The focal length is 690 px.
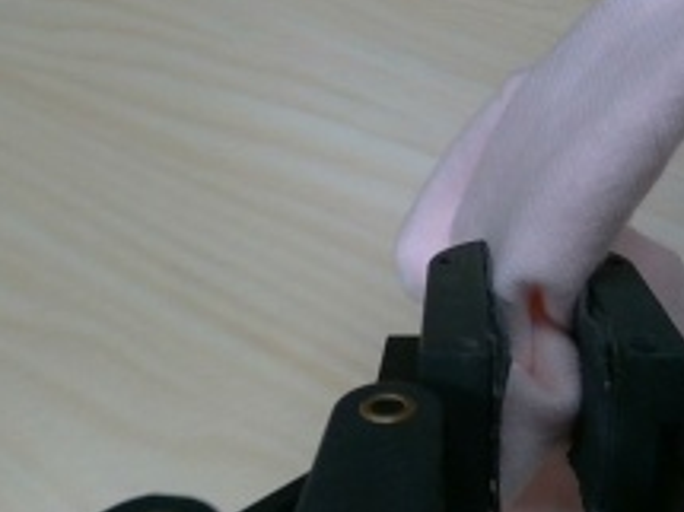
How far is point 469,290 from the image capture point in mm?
84

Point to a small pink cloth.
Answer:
(618, 116)

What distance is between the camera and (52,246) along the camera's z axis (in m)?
0.247

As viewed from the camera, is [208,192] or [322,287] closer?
[322,287]

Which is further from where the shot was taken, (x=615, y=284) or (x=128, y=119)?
(x=128, y=119)

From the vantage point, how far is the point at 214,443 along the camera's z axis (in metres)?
0.201

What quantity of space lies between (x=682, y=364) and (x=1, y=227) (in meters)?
0.241

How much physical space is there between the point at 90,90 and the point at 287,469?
15.9 cm

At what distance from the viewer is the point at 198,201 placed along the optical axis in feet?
0.769

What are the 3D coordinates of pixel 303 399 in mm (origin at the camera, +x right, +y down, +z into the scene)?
(-10, 40, 198)

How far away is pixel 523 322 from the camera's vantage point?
87mm

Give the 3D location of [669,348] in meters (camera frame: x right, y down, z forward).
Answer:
(0.035, 0.010, 0.069)

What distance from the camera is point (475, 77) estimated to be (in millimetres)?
218

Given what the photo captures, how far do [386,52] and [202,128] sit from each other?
0.222 feet

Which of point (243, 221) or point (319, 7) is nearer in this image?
point (243, 221)

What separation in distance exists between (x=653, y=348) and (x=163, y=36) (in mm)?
238

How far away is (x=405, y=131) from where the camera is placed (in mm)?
219

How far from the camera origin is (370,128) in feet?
0.733
